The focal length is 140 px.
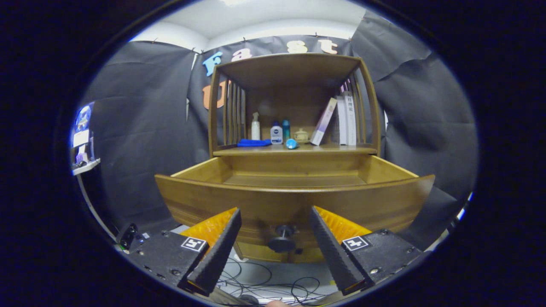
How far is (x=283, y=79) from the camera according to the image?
57.9cm

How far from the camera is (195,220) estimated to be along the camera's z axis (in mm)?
191

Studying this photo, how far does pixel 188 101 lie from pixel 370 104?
1.43 meters

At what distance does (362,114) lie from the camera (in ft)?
1.38

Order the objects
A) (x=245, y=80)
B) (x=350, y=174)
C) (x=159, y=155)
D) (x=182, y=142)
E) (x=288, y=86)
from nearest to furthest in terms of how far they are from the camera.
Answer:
(x=350, y=174), (x=245, y=80), (x=288, y=86), (x=159, y=155), (x=182, y=142)

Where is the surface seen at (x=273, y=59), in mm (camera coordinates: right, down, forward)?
(-13, -402, 379)

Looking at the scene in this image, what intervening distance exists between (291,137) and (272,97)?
287 mm

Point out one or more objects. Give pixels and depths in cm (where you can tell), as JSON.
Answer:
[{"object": "white-and-blue bottle", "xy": [276, 134], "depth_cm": 68.9}, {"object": "small white shelf", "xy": [85, 164]}, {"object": "countertop", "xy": [256, 151], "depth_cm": 40.8}, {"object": "small pot", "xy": [301, 135], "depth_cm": 63.5}, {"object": "white spray bottle", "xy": [255, 127], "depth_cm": 69.8}]

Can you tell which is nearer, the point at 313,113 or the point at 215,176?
the point at 215,176

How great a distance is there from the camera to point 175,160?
36.77 inches

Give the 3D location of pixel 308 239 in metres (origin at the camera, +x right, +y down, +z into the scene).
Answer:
(0.046, 0.141, 0.161)

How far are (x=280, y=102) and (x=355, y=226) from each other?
74.3cm

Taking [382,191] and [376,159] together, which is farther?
[376,159]

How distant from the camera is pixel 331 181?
0.43m

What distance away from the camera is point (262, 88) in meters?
0.70

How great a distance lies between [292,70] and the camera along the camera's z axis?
18.63 inches

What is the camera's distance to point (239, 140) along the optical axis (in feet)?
2.14

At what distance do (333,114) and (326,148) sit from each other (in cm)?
28.2
